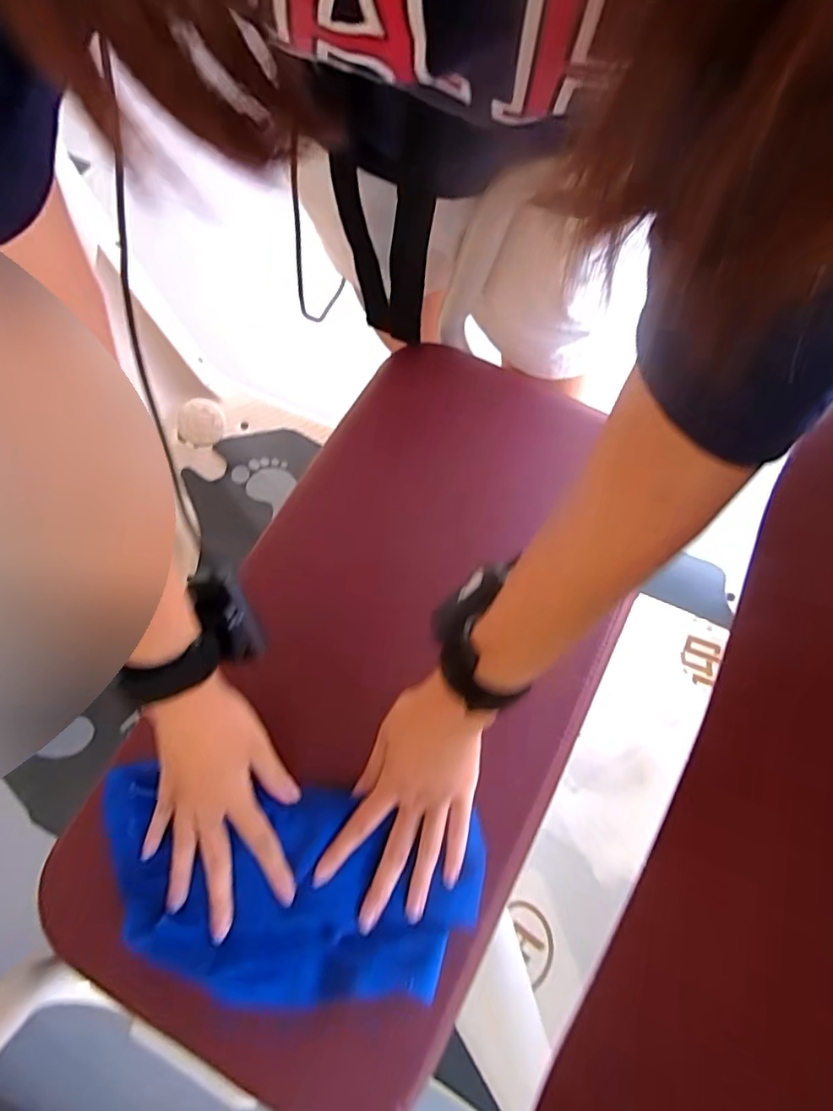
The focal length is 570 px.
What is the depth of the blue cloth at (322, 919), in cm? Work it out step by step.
Edges: (103, 830), (484, 885)
True span: about 28.1 cm
Apparent span = sqrt((484 - 103)^2 + (885 - 830)^2) = 385 px
Distance = focal length * true span / apparent span = 570 * 28.1 / 385 = 41.6 cm
